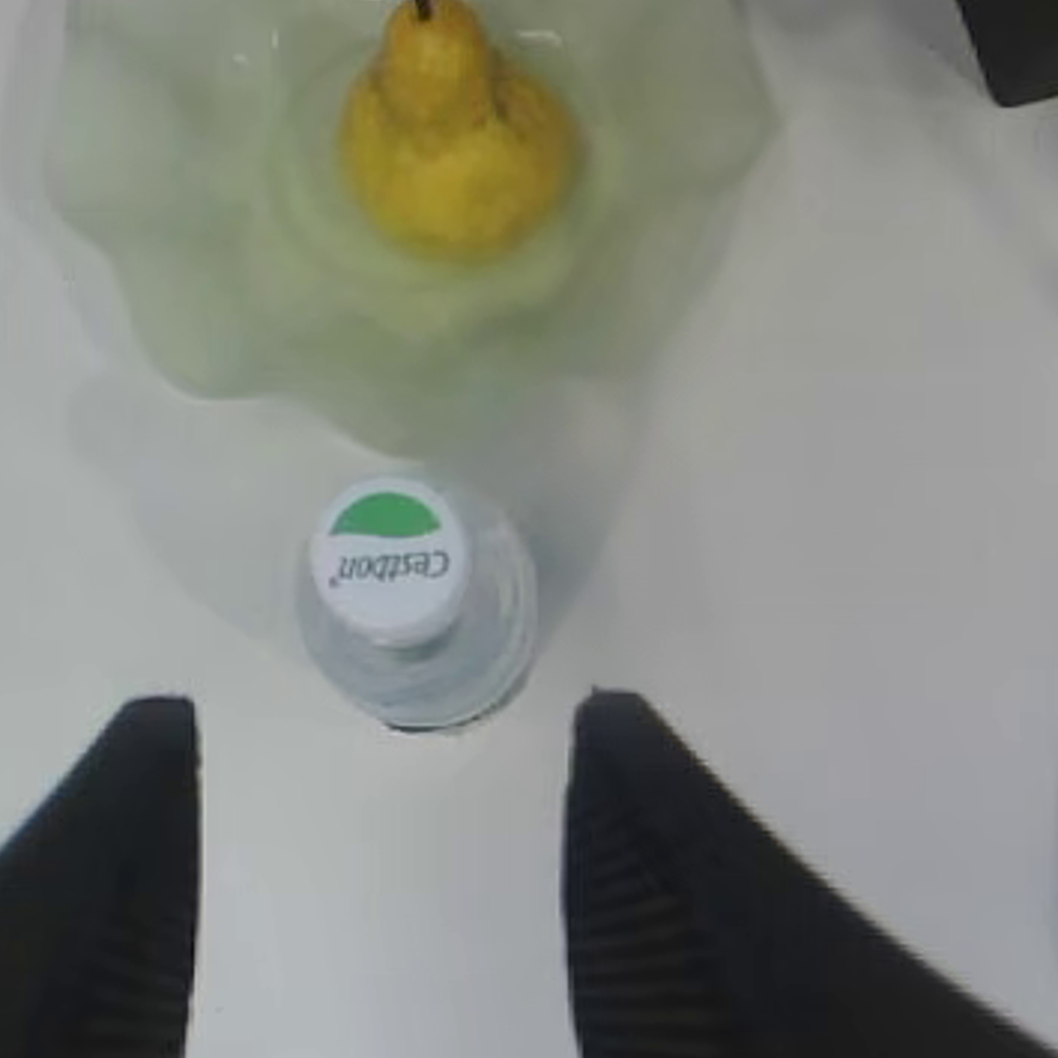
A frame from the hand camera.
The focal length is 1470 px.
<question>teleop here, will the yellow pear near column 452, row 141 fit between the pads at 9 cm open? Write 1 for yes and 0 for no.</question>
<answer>1</answer>
